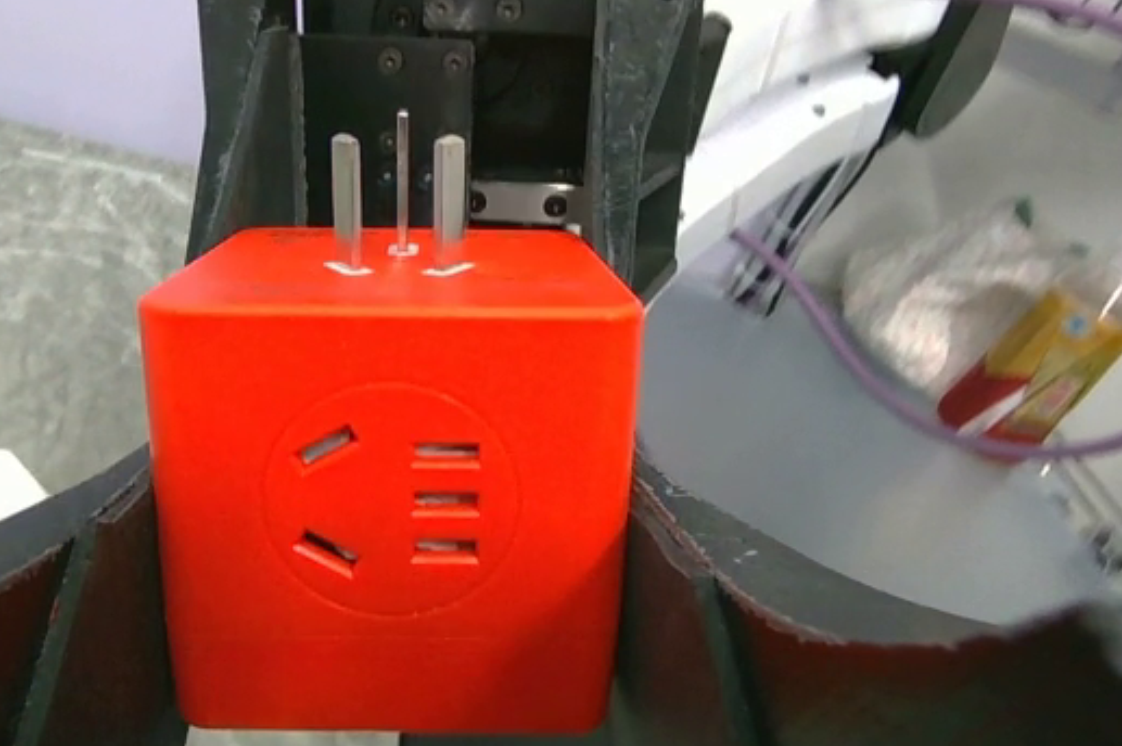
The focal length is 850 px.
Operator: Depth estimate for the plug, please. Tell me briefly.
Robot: The camera is 96 mm from the plug.
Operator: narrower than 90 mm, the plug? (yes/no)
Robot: Yes.
